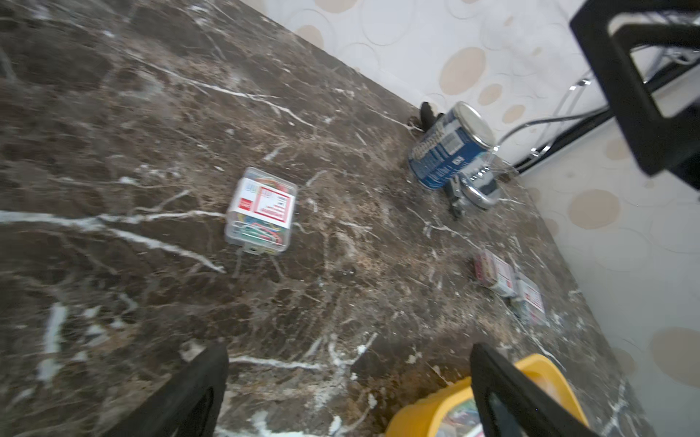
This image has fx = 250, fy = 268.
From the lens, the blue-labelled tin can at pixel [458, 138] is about 36 cm away.
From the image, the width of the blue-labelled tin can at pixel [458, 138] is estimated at 8 cm.
